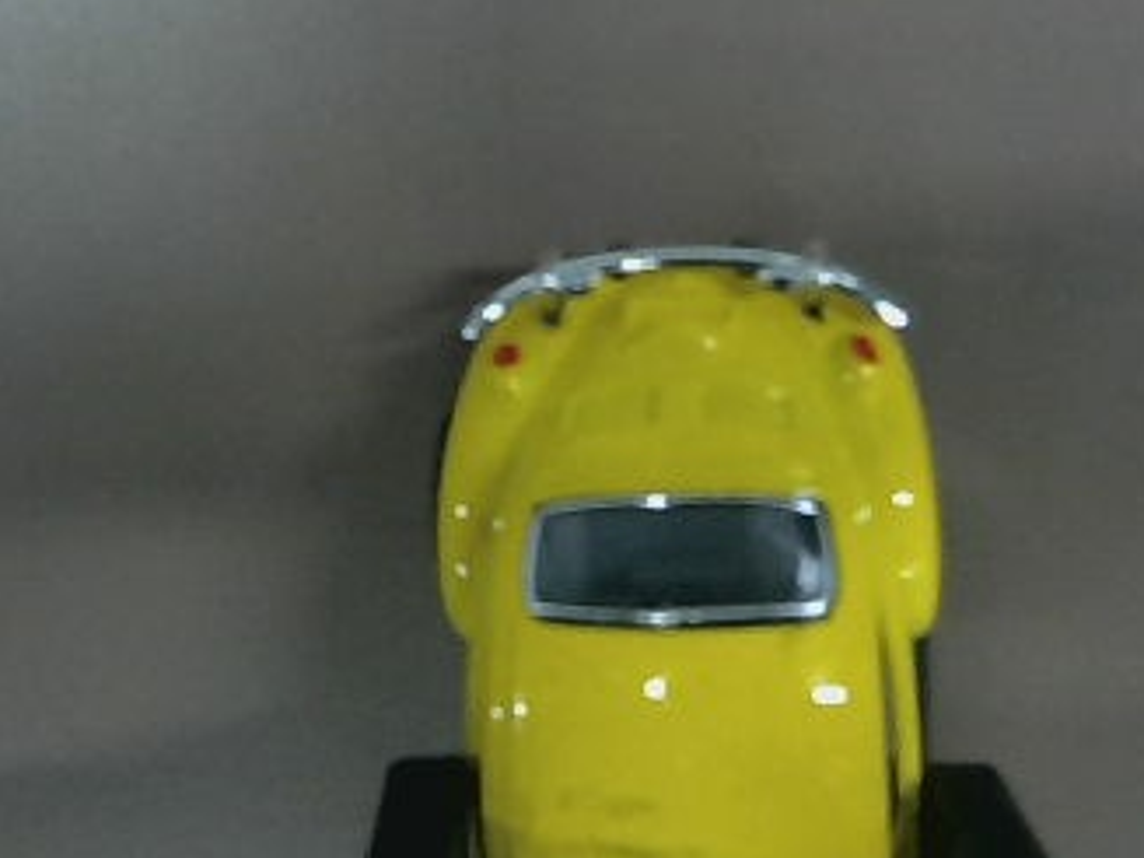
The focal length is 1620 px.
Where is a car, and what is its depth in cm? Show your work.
Pixel: (683, 534)
Edges: (468, 683), (919, 677)
Apparent size = sqrt((919 - 468)^2 + (683 - 677)^2) = 451 px
True size ≈ 3.9 cm
Depth = focal length * true size / apparent size = 1620 * 3.9 / 451 = 14.0 cm
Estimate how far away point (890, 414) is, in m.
0.147
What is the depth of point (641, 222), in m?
0.170
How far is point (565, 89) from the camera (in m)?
0.168
